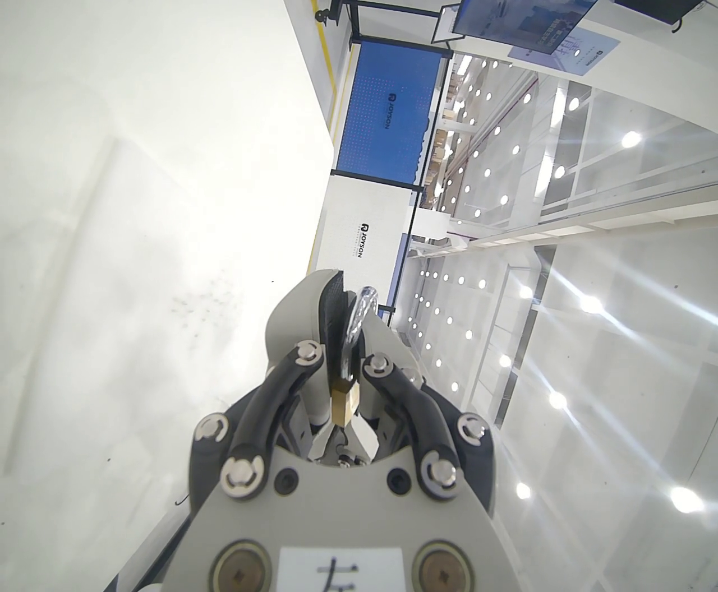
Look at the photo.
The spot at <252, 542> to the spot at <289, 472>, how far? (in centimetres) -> ~1.5 cm
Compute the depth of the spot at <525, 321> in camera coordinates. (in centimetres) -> ~440.5 cm
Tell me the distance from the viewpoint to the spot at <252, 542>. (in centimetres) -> ~5.0 cm
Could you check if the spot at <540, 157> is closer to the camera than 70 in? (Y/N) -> N
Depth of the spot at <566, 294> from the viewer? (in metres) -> ~3.879 m
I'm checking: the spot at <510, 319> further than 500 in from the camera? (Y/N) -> N
